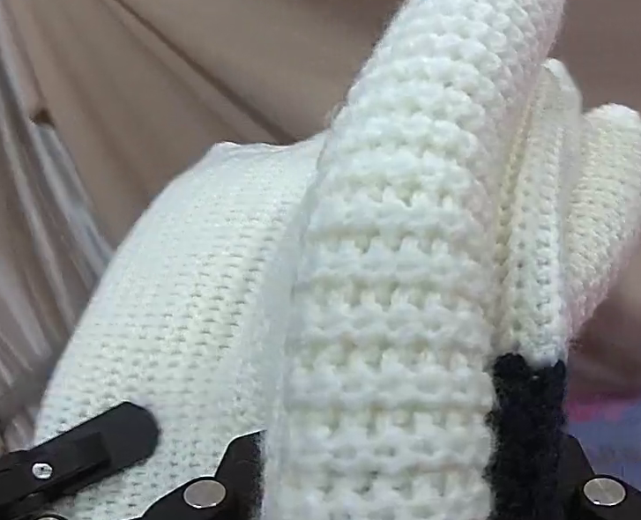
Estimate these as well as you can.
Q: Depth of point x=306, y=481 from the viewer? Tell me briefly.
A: Roughly 7 centimetres.
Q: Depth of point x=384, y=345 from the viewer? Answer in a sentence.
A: It's roughly 7 centimetres from the lens.
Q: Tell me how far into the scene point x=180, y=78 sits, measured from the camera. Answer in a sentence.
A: I'd say 56 centimetres.
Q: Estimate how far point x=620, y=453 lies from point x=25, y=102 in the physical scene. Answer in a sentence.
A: It's about 98 centimetres.
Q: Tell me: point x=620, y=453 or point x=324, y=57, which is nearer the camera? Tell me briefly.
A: Should be point x=324, y=57.
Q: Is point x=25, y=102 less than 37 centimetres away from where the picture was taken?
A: No
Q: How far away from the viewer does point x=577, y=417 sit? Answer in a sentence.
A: The depth is 68 centimetres.
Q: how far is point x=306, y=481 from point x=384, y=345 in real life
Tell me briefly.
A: Around 2 centimetres.
